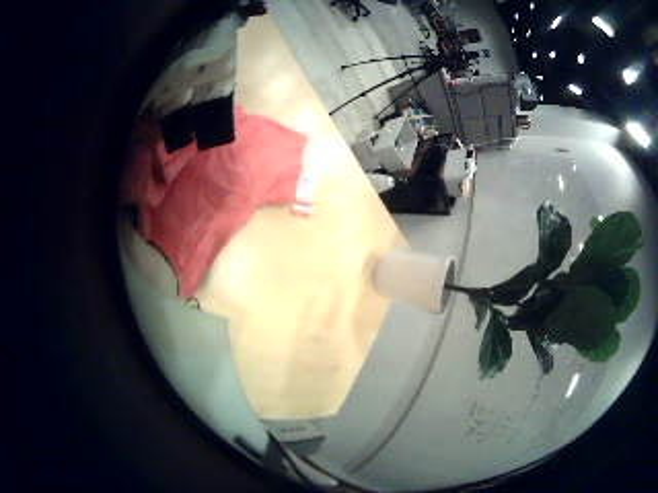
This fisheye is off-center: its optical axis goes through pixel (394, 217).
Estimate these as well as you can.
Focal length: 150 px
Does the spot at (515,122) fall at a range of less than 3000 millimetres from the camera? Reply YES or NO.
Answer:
YES
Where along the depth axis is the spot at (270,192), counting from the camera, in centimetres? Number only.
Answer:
20.2
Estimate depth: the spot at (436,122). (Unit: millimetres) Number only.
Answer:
1728
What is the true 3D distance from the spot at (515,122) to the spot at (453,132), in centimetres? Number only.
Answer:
78.4
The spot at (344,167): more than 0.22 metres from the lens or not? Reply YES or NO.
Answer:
YES
